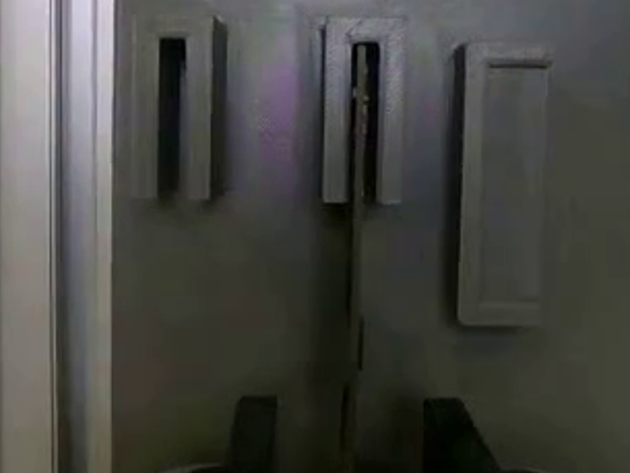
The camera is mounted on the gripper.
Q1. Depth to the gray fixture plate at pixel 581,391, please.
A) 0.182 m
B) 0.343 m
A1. A) 0.182 m

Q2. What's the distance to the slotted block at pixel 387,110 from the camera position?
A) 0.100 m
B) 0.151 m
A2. B) 0.151 m

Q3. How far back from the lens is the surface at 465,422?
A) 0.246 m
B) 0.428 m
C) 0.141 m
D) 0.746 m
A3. C) 0.141 m

